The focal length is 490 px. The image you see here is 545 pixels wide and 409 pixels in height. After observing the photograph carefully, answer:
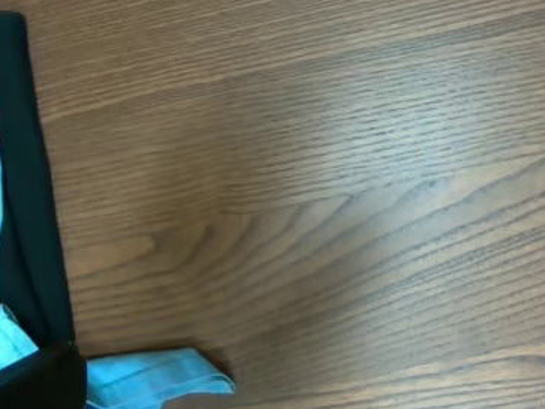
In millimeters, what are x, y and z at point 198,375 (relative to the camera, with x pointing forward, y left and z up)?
(315, 46, -108)

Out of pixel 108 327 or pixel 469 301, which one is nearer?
pixel 469 301

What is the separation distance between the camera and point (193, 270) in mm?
327

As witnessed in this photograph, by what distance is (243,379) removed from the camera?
0.326 meters

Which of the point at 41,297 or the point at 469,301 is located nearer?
the point at 469,301

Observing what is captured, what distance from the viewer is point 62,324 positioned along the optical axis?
1.091 ft

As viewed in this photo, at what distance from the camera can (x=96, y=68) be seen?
329 mm

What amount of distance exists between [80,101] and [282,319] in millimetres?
195

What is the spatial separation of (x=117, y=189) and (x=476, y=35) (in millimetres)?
255

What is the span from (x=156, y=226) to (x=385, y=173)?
0.154 metres

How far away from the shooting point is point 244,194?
1.054 feet

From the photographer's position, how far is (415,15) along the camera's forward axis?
11.98 inches

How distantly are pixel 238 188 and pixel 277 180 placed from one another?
0.085 feet

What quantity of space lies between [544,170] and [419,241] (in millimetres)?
93

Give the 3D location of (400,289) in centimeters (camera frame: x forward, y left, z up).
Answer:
(31.2, -8.4, -5.6)

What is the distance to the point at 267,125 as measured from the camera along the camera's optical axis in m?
0.318

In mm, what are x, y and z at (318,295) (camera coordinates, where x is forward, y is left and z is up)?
(318, -30, -60)

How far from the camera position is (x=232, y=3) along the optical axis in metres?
0.317

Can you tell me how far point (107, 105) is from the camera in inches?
12.95

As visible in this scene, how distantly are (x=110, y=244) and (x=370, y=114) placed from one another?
19.1 centimetres
